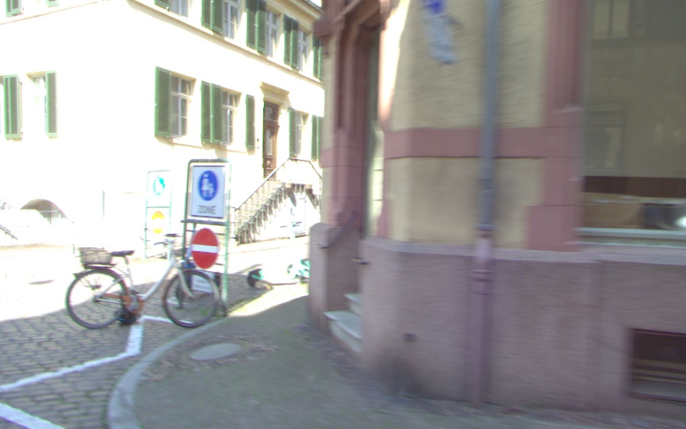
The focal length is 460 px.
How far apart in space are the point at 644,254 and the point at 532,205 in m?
0.79

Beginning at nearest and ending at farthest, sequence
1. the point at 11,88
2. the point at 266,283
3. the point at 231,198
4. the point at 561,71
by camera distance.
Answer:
the point at 561,71 → the point at 231,198 → the point at 266,283 → the point at 11,88

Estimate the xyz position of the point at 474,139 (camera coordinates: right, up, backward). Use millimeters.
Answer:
(955, 517, -3262)

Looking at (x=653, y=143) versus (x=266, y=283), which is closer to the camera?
(x=653, y=143)

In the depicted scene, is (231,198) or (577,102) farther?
(231,198)

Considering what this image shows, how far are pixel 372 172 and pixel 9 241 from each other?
1248 centimetres

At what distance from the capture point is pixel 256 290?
8.17 metres

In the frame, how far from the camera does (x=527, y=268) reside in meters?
3.06

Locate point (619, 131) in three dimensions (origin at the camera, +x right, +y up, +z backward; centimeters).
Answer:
(438, 126, -697)

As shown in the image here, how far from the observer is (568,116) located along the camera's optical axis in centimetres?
306

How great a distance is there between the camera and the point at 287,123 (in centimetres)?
1871

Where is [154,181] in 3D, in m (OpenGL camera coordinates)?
(-4.70, 0.79, -11.95)

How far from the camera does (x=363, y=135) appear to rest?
5.03 meters

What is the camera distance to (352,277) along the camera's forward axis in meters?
5.06

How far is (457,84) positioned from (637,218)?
6.43 ft

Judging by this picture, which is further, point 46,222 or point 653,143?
point 46,222

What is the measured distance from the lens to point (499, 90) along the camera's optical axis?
321 centimetres

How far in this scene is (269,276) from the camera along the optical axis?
8.79m

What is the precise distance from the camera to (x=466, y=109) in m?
3.28

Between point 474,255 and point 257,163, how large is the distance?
581 inches

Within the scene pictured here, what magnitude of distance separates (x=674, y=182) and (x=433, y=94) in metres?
5.51

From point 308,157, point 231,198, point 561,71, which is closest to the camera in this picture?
point 561,71

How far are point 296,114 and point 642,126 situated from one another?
14193mm
